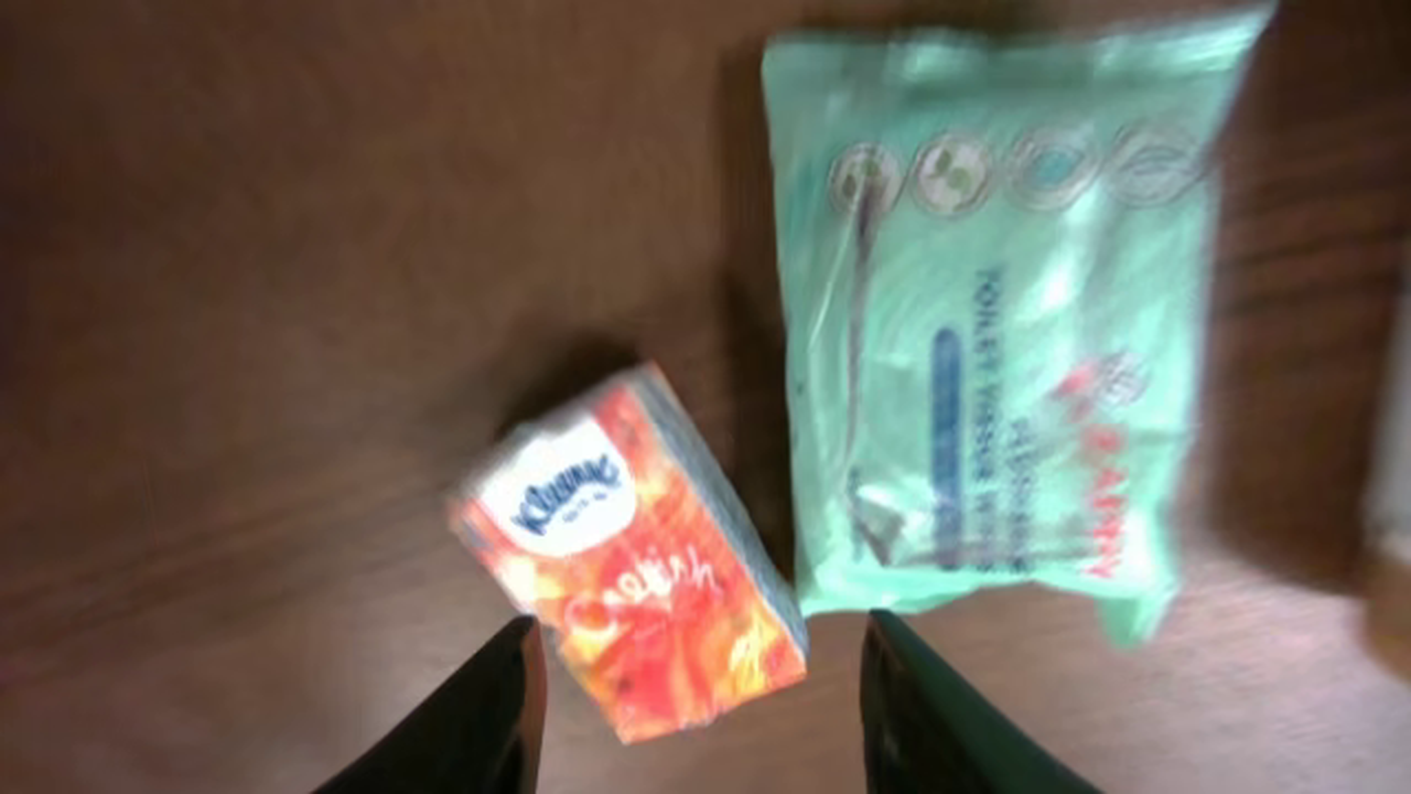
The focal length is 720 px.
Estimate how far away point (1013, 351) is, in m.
0.13
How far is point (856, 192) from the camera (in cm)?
13.3
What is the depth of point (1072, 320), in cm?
13.0
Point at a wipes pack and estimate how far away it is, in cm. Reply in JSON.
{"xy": [997, 190], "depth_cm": 12.5}
